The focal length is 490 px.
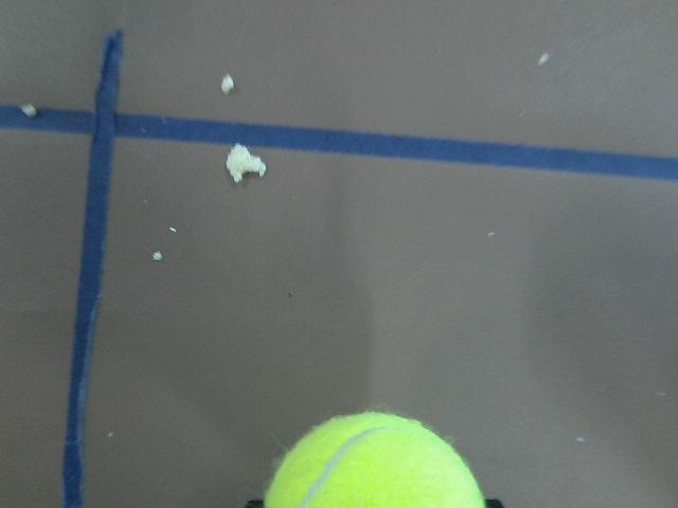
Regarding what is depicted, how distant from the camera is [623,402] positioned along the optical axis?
21.4 centimetres

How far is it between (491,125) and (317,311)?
0.11 metres

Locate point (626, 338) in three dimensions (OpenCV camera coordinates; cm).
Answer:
(12.5, 3.6, 21.4)

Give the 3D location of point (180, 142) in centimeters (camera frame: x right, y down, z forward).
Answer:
(-6.9, -4.9, 21.3)

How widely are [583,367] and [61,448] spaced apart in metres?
0.23

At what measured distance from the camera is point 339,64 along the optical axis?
0.21m

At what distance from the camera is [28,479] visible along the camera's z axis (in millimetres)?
211

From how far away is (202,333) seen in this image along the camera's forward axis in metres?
0.21

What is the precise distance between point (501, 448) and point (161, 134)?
20.1cm

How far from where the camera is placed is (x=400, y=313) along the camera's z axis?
8.40 inches

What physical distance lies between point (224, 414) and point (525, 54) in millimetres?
204

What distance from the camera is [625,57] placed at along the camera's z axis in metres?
0.21

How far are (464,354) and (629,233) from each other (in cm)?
9.0

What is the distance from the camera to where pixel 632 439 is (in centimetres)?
21.4

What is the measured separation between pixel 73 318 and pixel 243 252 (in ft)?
0.26

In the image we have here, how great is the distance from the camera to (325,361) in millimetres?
213

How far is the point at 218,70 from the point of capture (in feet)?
0.70

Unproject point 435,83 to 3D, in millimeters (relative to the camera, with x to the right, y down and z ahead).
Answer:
(42, -75, 214)
